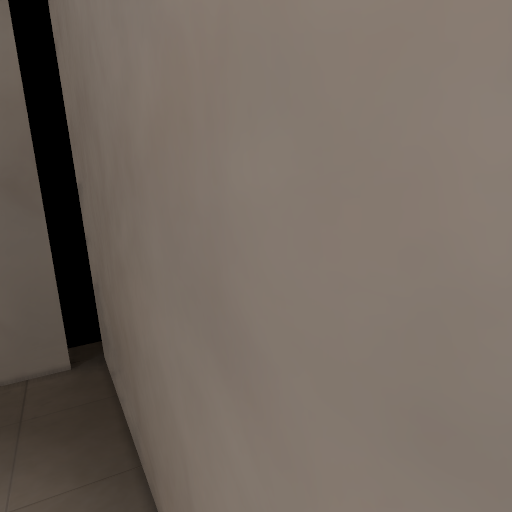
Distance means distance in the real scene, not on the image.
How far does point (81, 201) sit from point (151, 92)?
71.04 inches

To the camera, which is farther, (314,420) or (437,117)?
(314,420)

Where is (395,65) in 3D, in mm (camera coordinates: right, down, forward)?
(56, -77, 172)

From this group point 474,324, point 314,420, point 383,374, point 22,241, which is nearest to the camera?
point 474,324

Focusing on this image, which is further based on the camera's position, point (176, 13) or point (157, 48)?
point (157, 48)

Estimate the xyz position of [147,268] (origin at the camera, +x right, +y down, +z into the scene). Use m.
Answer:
(-0.191, 0.022, 0.751)

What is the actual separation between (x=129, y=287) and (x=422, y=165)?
3.019 ft

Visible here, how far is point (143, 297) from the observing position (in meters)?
0.840

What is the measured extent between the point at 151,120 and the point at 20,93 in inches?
76.62

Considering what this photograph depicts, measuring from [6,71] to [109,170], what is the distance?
1.523 meters

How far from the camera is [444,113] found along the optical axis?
154 millimetres

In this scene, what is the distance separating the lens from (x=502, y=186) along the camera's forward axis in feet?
0.455

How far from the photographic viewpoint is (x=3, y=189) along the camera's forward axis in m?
2.099

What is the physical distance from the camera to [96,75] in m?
0.965

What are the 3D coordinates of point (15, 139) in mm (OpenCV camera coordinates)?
(-1187, -575, 2102)

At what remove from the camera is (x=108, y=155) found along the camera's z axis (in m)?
0.987

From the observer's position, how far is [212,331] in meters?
0.455

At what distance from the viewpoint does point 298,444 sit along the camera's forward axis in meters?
0.306

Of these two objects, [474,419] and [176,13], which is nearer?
[474,419]

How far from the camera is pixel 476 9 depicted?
138mm

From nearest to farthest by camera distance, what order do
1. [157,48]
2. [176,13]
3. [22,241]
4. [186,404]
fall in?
[176,13]
[157,48]
[186,404]
[22,241]

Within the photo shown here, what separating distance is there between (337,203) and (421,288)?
0.065 m

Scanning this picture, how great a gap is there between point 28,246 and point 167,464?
1.679 m
